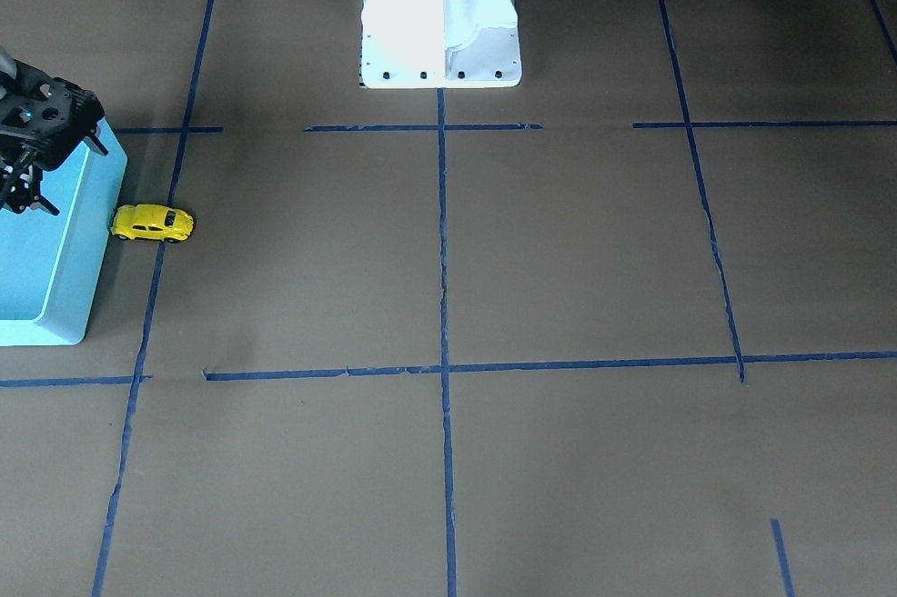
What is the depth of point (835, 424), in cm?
82.2
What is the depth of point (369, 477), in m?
0.776
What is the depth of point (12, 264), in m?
0.860
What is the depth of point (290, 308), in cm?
85.9
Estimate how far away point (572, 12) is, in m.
1.117
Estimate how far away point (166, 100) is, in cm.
99.3
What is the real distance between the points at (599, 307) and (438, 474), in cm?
31.7
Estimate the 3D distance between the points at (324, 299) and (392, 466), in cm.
24.9
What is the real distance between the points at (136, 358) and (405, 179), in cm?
44.4
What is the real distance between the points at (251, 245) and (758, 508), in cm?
75.7
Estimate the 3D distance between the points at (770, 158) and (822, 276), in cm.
21.3
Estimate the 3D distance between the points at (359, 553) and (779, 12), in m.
1.128
